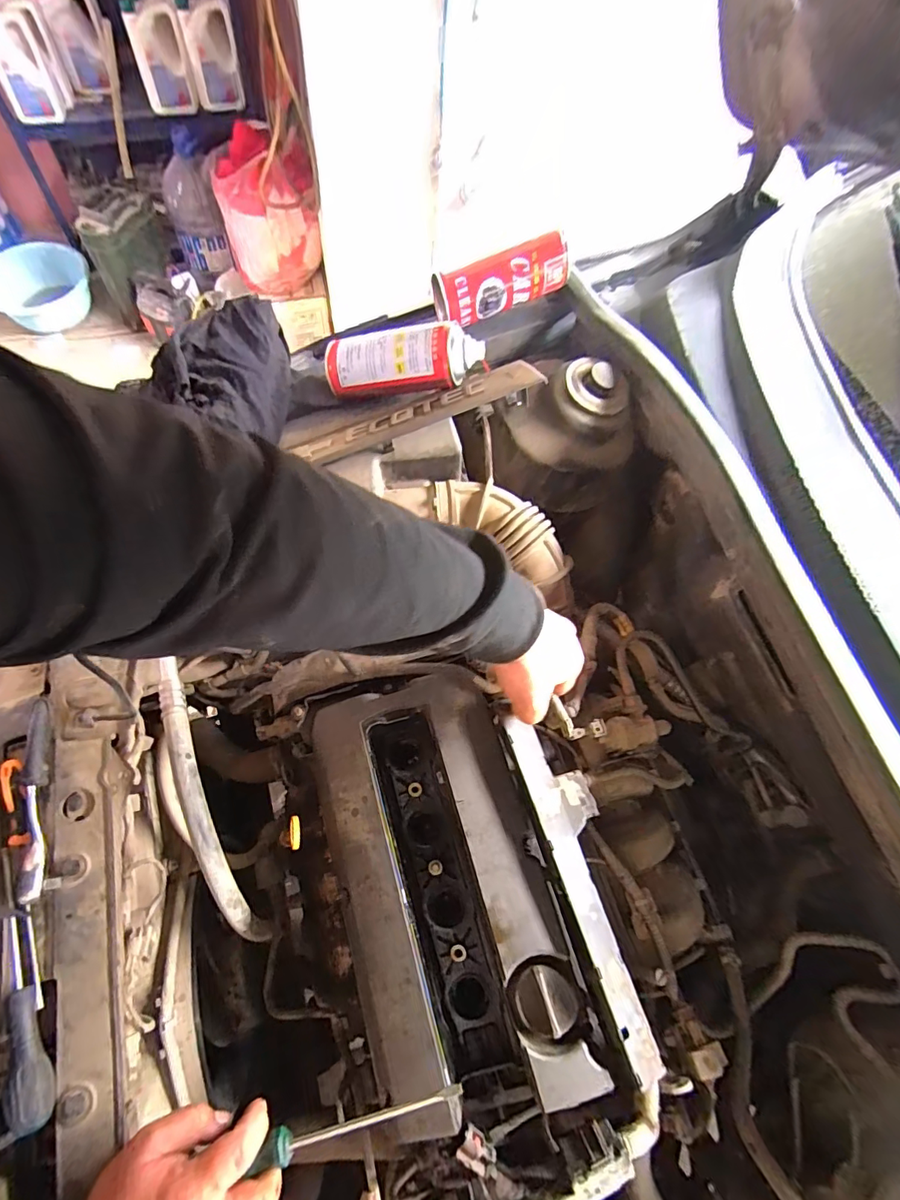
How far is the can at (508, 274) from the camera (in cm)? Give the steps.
Edge pixels: (435, 305), (568, 255)
Physical size ≈ 17.7 cm
Size in pixels = √((568 - 435)² + (305 - 255)²) = 142 px
Focal length ≈ 480 px
Depth = focal length · physical size / size in pixels = 480 · 17.7 / 142 = 59.8 cm
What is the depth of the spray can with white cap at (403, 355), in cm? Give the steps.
Edge pixels: (324, 367), (485, 350)
Physical size ≈ 19.4 cm
Size in pixels = √((485 - 324)² + (367 - 350)²) = 162 px
Depth = focal length · physical size / size in pixels = 480 · 19.4 / 162 = 57.5 cm
